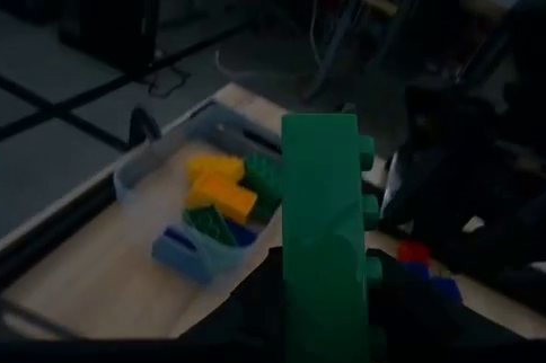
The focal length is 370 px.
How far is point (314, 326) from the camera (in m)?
0.082
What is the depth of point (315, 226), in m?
0.087
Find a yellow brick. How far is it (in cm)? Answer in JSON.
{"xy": [214, 191], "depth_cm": 38.7}
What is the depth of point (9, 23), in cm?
199.4
